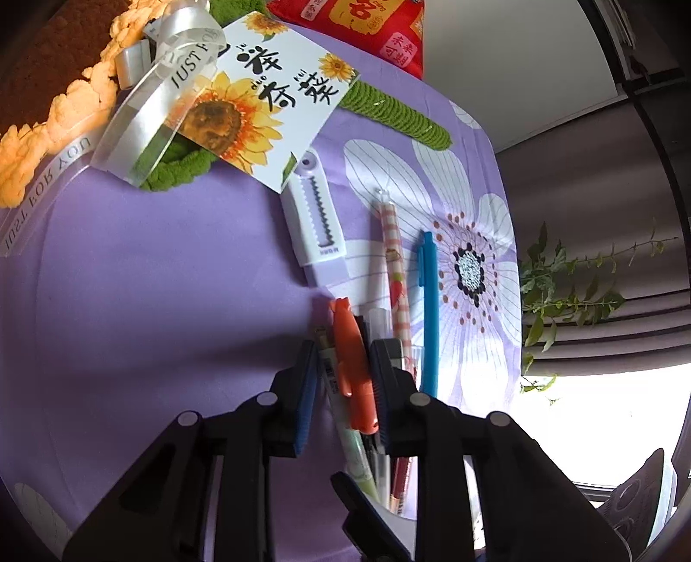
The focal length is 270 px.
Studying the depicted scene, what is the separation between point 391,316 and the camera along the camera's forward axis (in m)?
0.14

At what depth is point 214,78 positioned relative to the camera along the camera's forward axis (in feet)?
0.28

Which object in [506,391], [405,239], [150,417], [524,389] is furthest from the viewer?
[524,389]

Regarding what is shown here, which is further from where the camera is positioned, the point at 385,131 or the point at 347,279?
the point at 385,131

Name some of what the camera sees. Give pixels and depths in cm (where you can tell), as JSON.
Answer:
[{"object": "crocheted sunflower", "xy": [52, 100]}, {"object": "orange pen", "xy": [352, 372], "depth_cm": 11.1}, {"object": "sunflower card", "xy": [255, 108], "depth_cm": 10.0}, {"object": "white serrated cutter", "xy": [318, 225], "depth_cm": 12.5}, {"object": "pale green pen", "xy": [331, 372], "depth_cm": 11.5}]

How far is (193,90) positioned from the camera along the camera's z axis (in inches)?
2.86

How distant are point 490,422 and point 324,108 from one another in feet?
0.52

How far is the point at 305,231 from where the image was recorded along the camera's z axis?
12.0cm

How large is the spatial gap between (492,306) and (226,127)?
0.24 metres

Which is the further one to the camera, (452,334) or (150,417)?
(452,334)

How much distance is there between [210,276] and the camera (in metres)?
0.11

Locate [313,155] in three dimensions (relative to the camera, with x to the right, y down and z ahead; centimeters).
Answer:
(-1.7, -6.4, 12.3)

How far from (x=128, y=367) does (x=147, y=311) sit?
28 mm

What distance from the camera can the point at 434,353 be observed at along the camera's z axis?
0.480 ft

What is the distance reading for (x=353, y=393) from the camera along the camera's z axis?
110 millimetres

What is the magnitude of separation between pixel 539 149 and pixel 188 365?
2.829ft

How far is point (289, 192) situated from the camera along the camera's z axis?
11.8 cm

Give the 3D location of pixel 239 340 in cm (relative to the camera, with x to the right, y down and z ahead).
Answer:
(-4.9, 2.6, 11.1)
